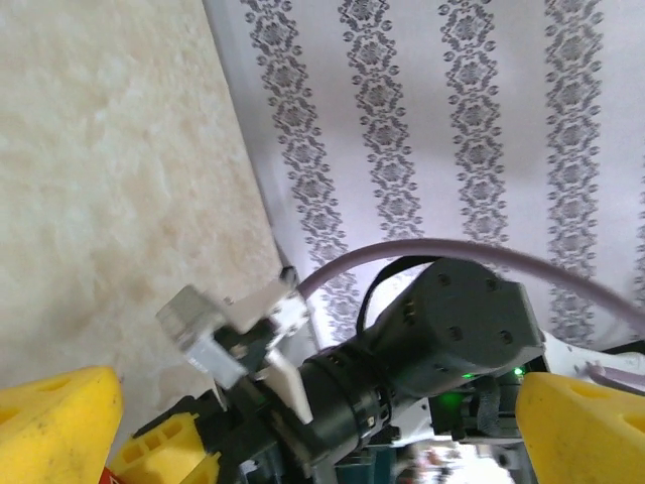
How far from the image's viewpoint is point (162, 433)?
213mm

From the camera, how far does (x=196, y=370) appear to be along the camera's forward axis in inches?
13.88

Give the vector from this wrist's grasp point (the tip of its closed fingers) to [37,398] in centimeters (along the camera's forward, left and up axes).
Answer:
(-1.9, 5.4, 0.5)

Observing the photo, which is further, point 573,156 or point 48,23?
point 573,156

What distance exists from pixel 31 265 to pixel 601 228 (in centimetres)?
75.2

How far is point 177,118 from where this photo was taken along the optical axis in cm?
40.1

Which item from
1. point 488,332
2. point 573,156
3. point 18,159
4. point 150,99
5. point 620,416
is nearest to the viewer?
point 620,416

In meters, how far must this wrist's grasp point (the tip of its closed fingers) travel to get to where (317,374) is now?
0.143

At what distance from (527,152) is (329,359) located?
1.725 ft

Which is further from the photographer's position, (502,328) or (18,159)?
(18,159)

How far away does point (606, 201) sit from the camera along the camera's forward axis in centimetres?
61.9

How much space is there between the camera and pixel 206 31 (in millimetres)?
510

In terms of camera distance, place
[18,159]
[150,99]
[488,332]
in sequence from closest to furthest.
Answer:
[488,332]
[18,159]
[150,99]

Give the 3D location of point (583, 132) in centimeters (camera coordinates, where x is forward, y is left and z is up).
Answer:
(58.2, -39.6, 16.7)

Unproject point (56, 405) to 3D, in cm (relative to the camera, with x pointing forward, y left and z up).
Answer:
(7.3, 4.8, -3.0)

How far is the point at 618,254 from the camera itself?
65.4 cm

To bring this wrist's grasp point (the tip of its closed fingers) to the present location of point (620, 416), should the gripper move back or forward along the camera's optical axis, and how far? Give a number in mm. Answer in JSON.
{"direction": "back", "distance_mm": 24}

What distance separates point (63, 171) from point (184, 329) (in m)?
0.148

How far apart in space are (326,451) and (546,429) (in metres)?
0.117

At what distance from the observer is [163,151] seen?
364 mm

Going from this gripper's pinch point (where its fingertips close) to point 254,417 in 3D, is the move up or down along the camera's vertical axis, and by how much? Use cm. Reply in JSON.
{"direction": "down", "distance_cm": 5.3}

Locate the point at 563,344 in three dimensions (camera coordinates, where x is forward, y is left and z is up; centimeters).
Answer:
(31.7, -20.0, -8.0)

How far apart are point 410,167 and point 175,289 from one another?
0.429m

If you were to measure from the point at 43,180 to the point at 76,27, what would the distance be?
126mm

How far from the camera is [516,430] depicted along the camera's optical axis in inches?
9.62

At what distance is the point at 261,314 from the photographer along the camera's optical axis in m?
0.173

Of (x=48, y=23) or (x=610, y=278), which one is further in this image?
(x=610, y=278)
